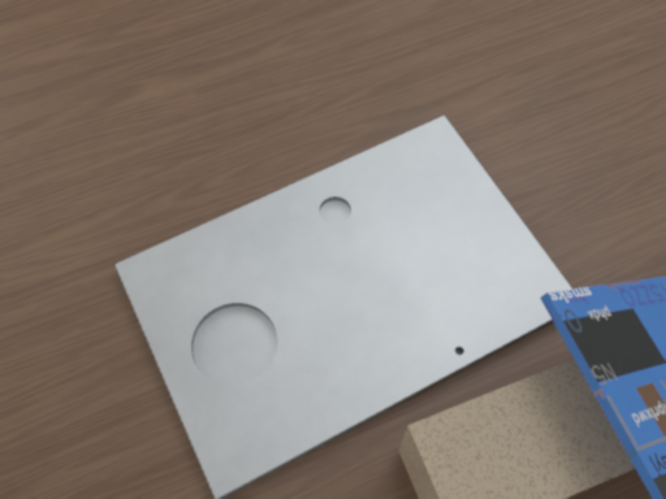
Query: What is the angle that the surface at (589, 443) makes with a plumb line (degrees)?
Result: 90°.
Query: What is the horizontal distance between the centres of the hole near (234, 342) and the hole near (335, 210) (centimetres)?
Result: 8.8 centimeters.
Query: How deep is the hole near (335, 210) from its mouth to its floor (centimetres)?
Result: 0.4 centimeters.
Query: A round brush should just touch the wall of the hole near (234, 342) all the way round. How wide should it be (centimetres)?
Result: 4.2 centimeters.
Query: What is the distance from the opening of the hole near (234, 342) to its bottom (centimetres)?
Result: 0.5 centimeters.
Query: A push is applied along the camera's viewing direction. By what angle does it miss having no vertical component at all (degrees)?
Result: 64°.
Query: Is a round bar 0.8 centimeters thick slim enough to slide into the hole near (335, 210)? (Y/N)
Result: Y.
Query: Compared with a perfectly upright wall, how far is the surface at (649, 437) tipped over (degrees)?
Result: 58°.
